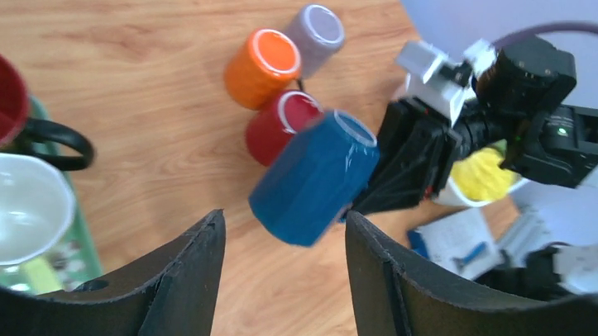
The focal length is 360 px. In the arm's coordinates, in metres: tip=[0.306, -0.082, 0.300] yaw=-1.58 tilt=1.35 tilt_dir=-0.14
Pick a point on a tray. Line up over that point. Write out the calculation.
Tray: pixel (70, 257)
Spot straight below the gripper: (146, 287)
Offset right in the picture ≈ -0.077 m
Offset up in the picture ≈ 0.023 m
Picture right, in the arm's axes = (cos(yaw), sin(yaw)) = (cos(-1.58), sin(-1.58)) = (-0.009, -1.000)
Picture up, in the arm's axes = (-sin(yaw), cos(yaw)) = (1.000, -0.009)
Move = offset right · picture right + offset up · picture up = -0.077 · (-0.009, -1.000) + 0.023 · (1.000, -0.009) = (0.024, 0.077) m
New position = tip + move = (0.306, -0.082) + (0.024, 0.077) = (0.330, -0.005) m
Distance to move = √(0.024² + 0.077²) = 0.081 m
Lined up already (within 0.02 m)? 0.081 ≥ 0.02, so no
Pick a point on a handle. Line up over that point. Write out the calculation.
Handle: pixel (43, 130)
Spot straight below the gripper: (146, 287)
Offset right in the picture ≈ -0.117 m
Offset up in the picture ≈ 0.103 m
Picture right, in the arm's axes = (cos(yaw), sin(yaw)) = (cos(-1.58), sin(-1.58)) = (-0.009, -1.000)
Picture up, in the arm's axes = (-sin(yaw), cos(yaw)) = (1.000, -0.009)
Move = offset right · picture right + offset up · picture up = -0.117 · (-0.009, -1.000) + 0.103 · (1.000, -0.009) = (0.104, 0.116) m
New position = tip + move = (0.306, -0.082) + (0.104, 0.116) = (0.410, 0.034) m
Distance to move = √(0.104² + 0.116²) = 0.156 m
Lined up already (within 0.02 m)? 0.156 ≥ 0.02, so no
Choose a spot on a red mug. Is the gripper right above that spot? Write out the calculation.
Red mug: pixel (284, 117)
Spot straight below the gripper: (146, 287)
Offset right in the picture ≈ 0.116 m
Offset up in the picture ≈ 0.203 m
Picture right, in the arm's axes = (cos(yaw), sin(yaw)) = (cos(-1.58), sin(-1.58)) = (-0.009, -1.000)
Picture up, in the arm's axes = (-sin(yaw), cos(yaw)) = (1.000, -0.009)
Move = offset right · picture right + offset up · picture up = 0.116 · (-0.009, -1.000) + 0.203 · (1.000, -0.009) = (0.202, -0.118) m
New position = tip + move = (0.306, -0.082) + (0.202, -0.118) = (0.508, -0.200) m
Distance to move = √(0.202² + (-0.118)²) = 0.234 m
Lined up (within 0.02 m)? 0.234 ≥ 0.02, so no
